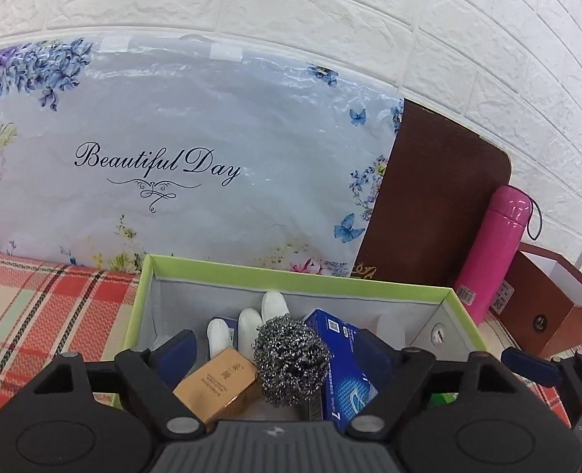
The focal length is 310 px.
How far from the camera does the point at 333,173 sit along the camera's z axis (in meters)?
0.321

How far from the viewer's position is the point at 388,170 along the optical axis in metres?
0.332

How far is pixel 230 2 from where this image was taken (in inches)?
9.34

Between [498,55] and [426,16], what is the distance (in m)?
0.125

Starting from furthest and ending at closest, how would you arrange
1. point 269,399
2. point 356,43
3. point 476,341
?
point 356,43
point 476,341
point 269,399

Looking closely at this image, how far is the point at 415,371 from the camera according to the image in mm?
82

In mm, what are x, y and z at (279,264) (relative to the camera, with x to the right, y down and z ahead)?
(-13, 32, 363)

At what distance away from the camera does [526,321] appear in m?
0.357

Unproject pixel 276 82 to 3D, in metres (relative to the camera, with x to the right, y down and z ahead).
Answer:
(-0.012, -0.143, 0.266)

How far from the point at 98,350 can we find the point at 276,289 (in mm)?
165

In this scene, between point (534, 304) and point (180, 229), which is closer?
point (180, 229)

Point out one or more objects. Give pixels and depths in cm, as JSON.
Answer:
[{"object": "glossy blue carton", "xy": [346, 373], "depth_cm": 19.5}, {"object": "tan carton", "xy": [218, 383], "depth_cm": 16.2}, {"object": "lime-green cardboard box", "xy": [300, 276], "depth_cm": 24.0}, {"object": "red plaid cloth", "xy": [18, 310], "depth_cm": 21.7}]

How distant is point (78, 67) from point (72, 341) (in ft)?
0.839

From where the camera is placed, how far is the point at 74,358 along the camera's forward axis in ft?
0.251

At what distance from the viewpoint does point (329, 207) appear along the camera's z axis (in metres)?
0.339

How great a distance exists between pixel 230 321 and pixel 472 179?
1.119 feet

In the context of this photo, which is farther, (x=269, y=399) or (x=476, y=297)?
(x=476, y=297)

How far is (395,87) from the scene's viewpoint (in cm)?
30.7
